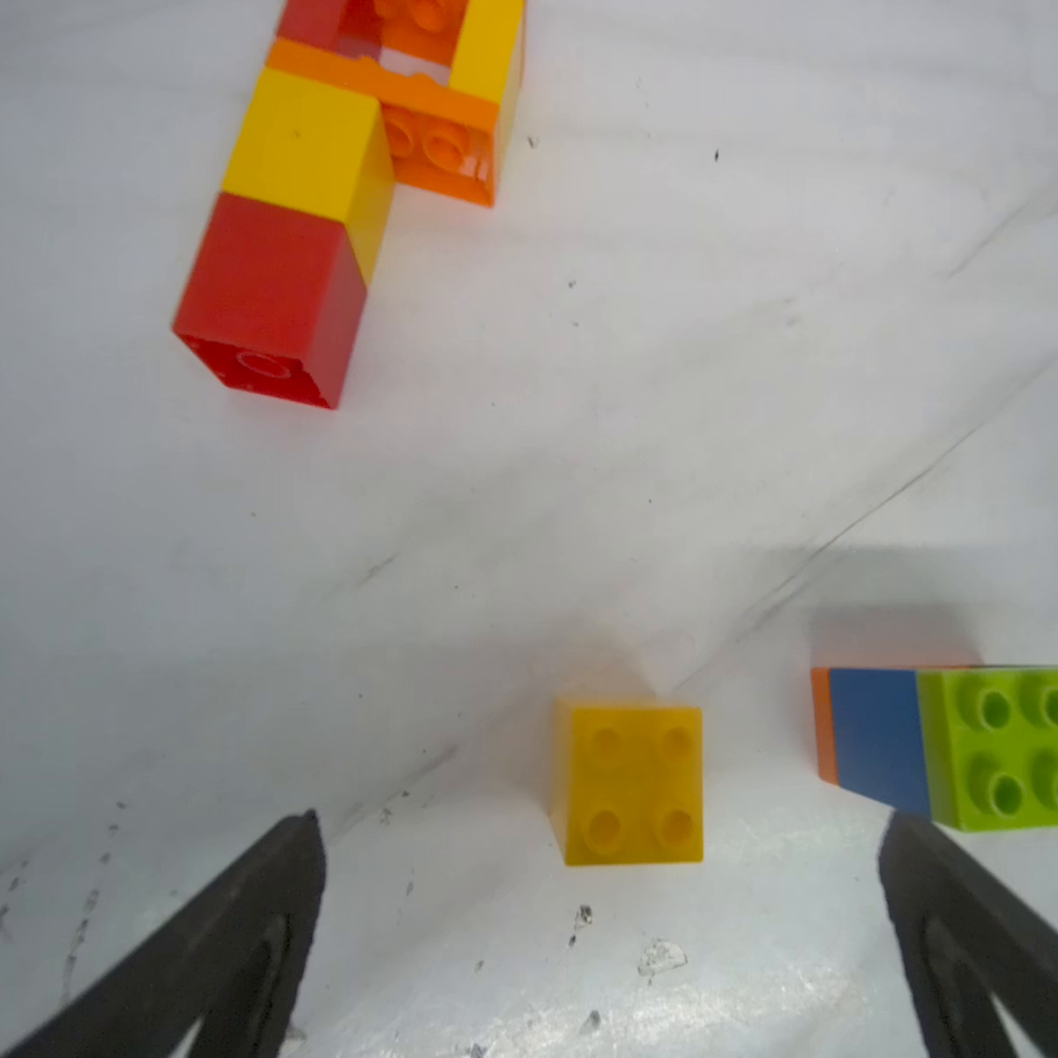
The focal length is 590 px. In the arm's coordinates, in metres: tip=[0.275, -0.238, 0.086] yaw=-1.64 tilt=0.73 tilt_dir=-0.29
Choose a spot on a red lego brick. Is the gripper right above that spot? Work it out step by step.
Red lego brick: pixel (273, 299)
Going straight down, the gripper lands at: (573, 804)
Offset right in the image ~ -0.076 m
Offset up in the image ~ 0.111 m
Image right, in the arm's axes = (cos(yaw), sin(yaw)) = (cos(-1.64), sin(-1.64)) = (-0.069, -0.998)
Image up, in the arm's axes = (-sin(yaw), cos(yaw)) = (0.998, -0.069)
Move = offset right * image right + offset up * image up = -0.076 * (-0.069, -0.998) + 0.111 * (0.998, -0.069) = (0.116, 0.068) m
Goal = tip + move = (0.275, -0.238) + (0.116, 0.068) = (0.391, -0.170) m
Distance to move = sqrt(0.116**2 + 0.068**2) = 0.134 m
Lined up (within 0.02 m)? 0.134 >= 0.02, so no
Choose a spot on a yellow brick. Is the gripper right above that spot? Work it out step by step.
Yellow brick: pixel (626, 747)
Going straight down, the gripper lands at: (573, 804)
Offset right in the image ~ 0.012 m
Offset up in the image ~ 0.011 m
Image right, in the arm's axes = (cos(yaw), sin(yaw)) = (cos(-1.64), sin(-1.64)) = (-0.069, -0.998)
Image up, in the arm's axes = (-sin(yaw), cos(yaw)) = (0.998, -0.069)
Move = offset right * image right + offset up * image up = 0.012 * (-0.069, -0.998) + 0.011 * (0.998, -0.069) = (0.010, -0.013) m
Goal = tip + move = (0.275, -0.238) + (0.010, -0.013) = (0.285, -0.251) m
Distance to move = sqrt(0.010**2 + (-0.013)**2) = 0.016 m
Lined up (within 0.02 m)? 0.016 < 0.02, so yes
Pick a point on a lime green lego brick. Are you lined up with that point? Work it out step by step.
Lime green lego brick: pixel (1049, 747)
Going straight down, the gripper lands at: (573, 804)
Offset right in the image ~ 0.106 m
Offset up in the image ~ 0.010 m
Image right, in the arm's axes = (cos(yaw), sin(yaw)) = (cos(-1.64), sin(-1.64)) = (-0.069, -0.998)
Image up, in the arm's axes = (-sin(yaw), cos(yaw)) = (0.998, -0.069)
Move = offset right * image right + offset up * image up = 0.106 * (-0.069, -0.998) + 0.010 * (0.998, -0.069) = (0.003, -0.106) m
Goal = tip + move = (0.275, -0.238) + (0.003, -0.106) = (0.278, -0.344) m
Distance to move = sqrt(0.003**2 + (-0.106)**2) = 0.106 m
Lined up (within 0.02 m)? 0.106 >= 0.02, so no
